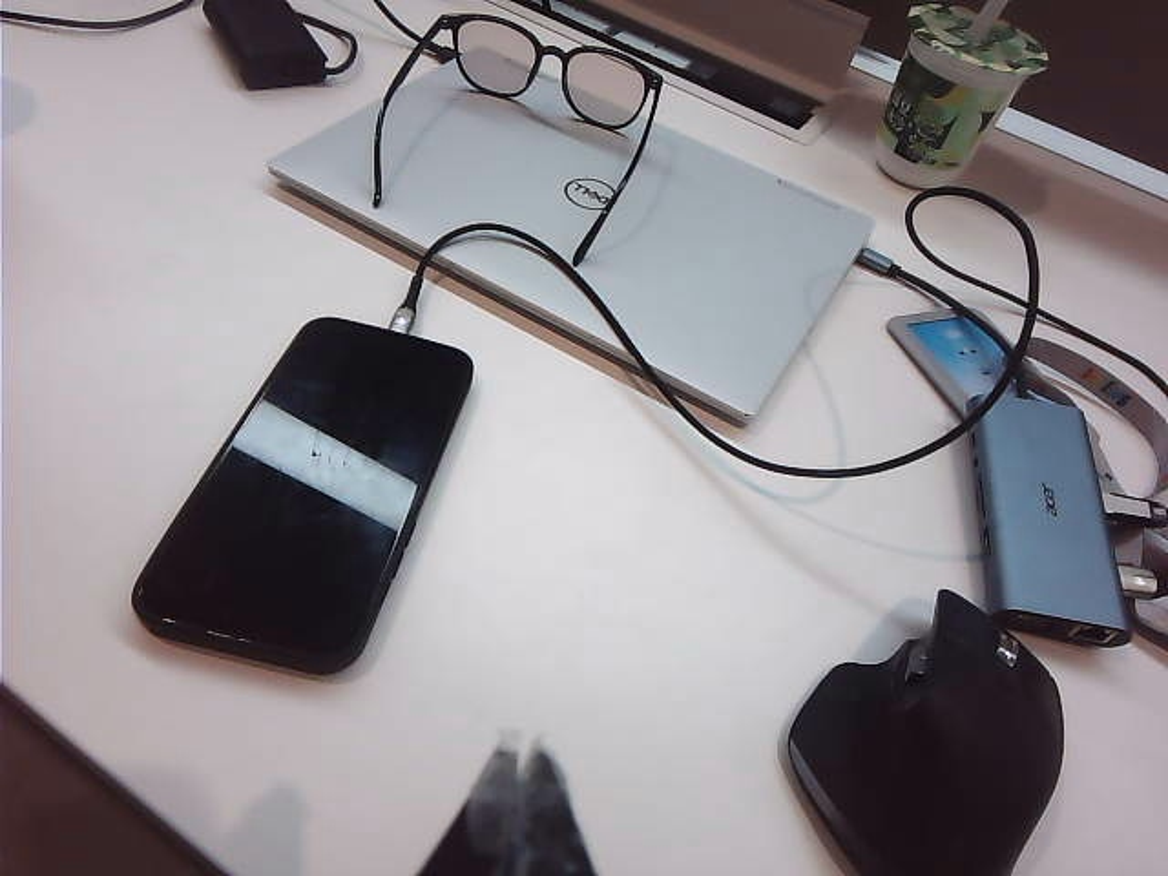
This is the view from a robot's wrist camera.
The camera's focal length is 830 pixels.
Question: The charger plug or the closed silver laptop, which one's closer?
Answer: The charger plug.

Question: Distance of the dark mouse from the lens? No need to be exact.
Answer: 263 mm.

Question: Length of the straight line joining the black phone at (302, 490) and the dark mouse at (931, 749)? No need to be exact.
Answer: 241 mm.

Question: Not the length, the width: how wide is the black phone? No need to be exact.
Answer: 84 mm.

